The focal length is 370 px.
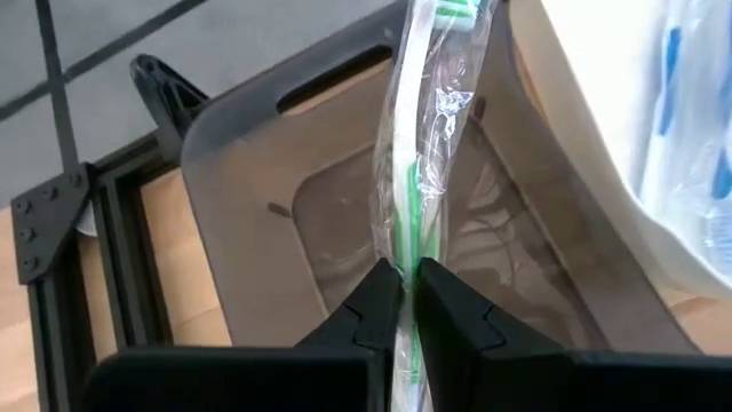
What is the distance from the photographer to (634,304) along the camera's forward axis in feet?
0.563

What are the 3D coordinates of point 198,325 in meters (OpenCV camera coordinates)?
(-0.101, 0.069, 0.218)

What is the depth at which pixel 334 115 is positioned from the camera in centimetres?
18.9

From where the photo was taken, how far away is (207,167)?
18.6 centimetres

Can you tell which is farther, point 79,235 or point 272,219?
point 79,235

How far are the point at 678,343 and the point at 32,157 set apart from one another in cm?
196.0

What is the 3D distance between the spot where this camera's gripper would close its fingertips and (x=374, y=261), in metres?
0.095

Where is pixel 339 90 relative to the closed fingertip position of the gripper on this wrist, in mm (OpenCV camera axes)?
(-24, -74, 62)

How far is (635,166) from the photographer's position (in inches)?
7.07

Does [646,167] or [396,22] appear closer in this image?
[396,22]

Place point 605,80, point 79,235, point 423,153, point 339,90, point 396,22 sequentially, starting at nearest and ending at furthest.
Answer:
point 423,153 → point 396,22 → point 339,90 → point 605,80 → point 79,235

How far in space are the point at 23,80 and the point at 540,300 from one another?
7.038 ft

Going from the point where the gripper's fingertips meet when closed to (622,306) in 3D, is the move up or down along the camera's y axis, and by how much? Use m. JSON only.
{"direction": "down", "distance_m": 0.026}

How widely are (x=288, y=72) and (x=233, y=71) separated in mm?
1311

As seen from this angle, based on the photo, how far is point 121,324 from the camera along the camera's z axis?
0.211m

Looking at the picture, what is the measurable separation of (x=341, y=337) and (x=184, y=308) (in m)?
0.197

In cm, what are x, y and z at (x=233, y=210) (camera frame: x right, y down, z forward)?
(-8.1, 0.0, 22.0)

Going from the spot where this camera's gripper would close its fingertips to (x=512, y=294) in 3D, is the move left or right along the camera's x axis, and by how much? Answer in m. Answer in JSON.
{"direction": "right", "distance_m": 0.062}

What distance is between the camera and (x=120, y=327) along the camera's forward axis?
0.210 meters

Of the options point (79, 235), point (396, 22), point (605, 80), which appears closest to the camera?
point (396, 22)

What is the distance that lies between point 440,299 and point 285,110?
128 mm

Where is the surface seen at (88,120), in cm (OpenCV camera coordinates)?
(-108.6, -34.4, 141.7)

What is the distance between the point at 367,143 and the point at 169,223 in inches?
5.43

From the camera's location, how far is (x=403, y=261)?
10.8cm

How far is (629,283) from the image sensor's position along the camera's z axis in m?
0.174

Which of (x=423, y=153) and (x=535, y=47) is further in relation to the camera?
(x=535, y=47)

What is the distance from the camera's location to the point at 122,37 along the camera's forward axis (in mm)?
1475
